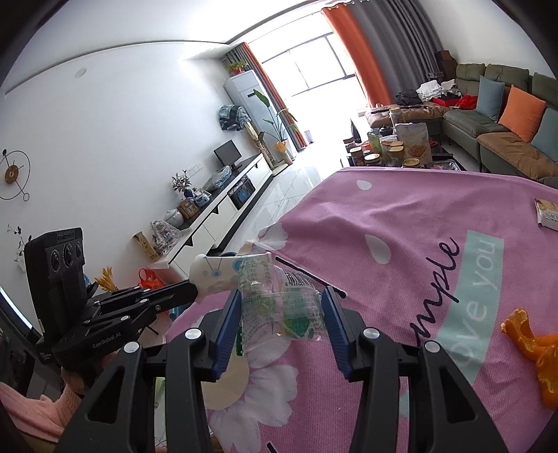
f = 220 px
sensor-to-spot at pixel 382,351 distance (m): 0.06
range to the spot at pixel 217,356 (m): 0.07
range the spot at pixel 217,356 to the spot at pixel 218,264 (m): 0.12
